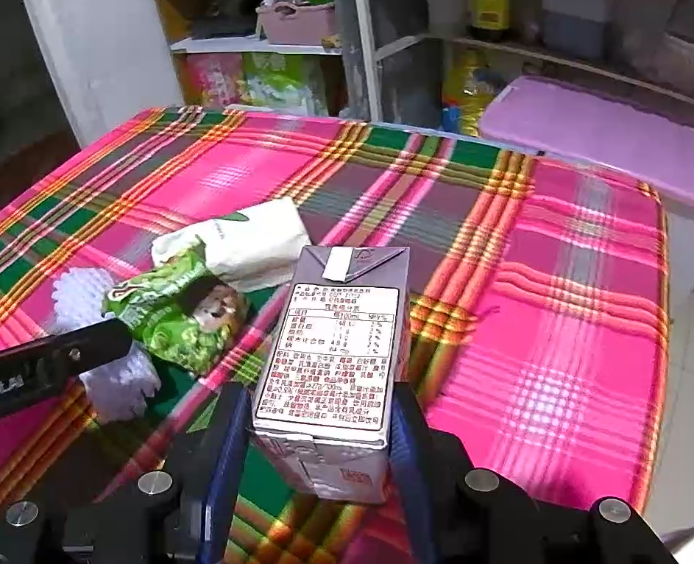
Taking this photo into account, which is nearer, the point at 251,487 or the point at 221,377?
the point at 251,487

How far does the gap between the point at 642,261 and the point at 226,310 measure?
24.5 centimetres

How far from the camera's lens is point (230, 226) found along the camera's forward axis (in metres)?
0.24

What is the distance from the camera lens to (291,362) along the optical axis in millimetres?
120

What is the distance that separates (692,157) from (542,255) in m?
0.72

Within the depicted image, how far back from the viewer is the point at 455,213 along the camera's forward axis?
0.947ft

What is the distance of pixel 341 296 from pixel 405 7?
1080mm

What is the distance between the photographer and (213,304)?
21.9cm

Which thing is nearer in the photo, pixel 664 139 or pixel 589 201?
pixel 589 201

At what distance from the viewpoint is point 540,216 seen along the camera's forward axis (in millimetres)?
274

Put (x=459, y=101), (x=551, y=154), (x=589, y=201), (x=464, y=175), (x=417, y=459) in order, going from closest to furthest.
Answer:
(x=417, y=459)
(x=589, y=201)
(x=464, y=175)
(x=551, y=154)
(x=459, y=101)

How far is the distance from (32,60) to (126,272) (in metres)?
3.03

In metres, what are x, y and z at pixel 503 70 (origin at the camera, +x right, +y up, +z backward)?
(0.419, 0.554, -1.053)

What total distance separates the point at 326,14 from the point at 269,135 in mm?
632

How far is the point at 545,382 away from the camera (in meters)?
0.19

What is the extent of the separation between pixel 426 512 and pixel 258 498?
117 millimetres

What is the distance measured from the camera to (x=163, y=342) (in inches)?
8.01

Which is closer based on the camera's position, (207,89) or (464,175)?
(464,175)

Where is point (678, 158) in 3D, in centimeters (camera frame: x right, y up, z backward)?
(62.6, 22.8, -65.6)

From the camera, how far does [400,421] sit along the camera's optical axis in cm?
10.1

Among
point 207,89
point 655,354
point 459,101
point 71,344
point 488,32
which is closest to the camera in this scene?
point 71,344

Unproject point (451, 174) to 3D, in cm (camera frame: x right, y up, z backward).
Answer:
(7.8, 7.9, -32.3)

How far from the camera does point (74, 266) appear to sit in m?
0.30
